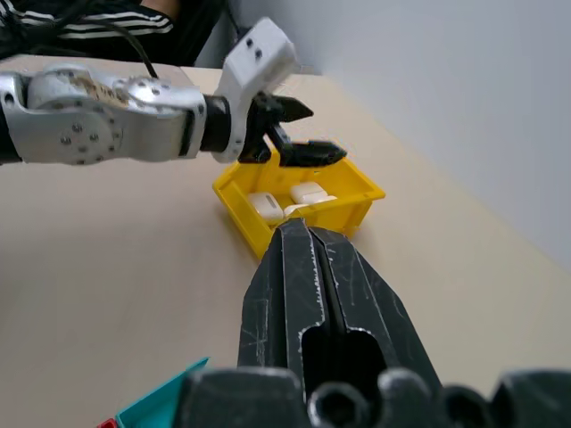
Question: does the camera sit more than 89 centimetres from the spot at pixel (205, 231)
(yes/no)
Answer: no

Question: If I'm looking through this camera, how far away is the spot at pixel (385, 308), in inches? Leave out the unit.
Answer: 2.5

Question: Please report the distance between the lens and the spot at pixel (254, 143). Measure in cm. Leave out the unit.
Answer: 33.8

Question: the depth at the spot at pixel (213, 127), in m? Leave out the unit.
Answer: 0.304

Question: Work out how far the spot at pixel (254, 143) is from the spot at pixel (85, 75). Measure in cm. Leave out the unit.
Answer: 14.8

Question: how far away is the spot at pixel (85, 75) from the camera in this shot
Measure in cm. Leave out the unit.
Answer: 24.6

